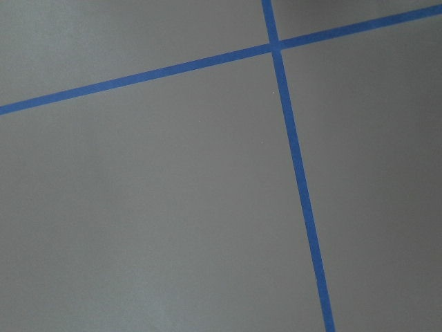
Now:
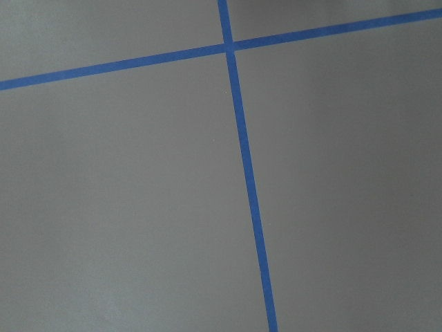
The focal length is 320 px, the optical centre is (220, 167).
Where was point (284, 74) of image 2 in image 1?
[334, 70]
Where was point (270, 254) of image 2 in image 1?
[326, 261]
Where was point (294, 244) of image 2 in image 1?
[352, 250]
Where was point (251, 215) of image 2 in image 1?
[304, 220]
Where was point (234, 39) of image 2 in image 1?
[280, 38]
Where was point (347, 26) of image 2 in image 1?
[401, 16]
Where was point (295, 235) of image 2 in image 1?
[352, 240]
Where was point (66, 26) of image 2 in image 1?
[112, 37]
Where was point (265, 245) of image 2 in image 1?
[320, 251]
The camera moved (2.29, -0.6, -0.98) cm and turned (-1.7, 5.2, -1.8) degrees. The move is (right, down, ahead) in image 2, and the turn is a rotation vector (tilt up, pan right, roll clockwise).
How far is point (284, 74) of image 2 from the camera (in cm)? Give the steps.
In image 1: (334, 70)
Lens distortion: small
With the camera's turn undone = (334, 70) rotated by (1.7, -5.2, 1.8) degrees = (306, 66)
Parallax in x = 306 - 284 = 22 px
Pixels from centre = 306 - 220 = 86 px
Depth = (focal length · move right - pixels from centre · move ahead) / parallax = (320 · 2.29 - 86 · (-0.98)) / 22 = (732.8 - (-84.28)) / 22 = 817.08 / 22 = 37.1 cm
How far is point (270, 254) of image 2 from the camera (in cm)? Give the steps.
In image 1: (326, 261)
Lens distortion: small
With the camera's turn undone = (326, 261) rotated by (1.7, -5.2, 1.8) degrees = (291, 251)
Parallax in x = 291 - 270 = 21 px
Pixels from centre = 291 - 220 = 71 px
Depth = (focal length · move right - pixels from centre · move ahead) / parallax = (320 · 2.29 - 71 · (-0.98)) / 21 = (732.8 - (-69.58)) / 21 = 802.38 / 21 = 38.2 cm
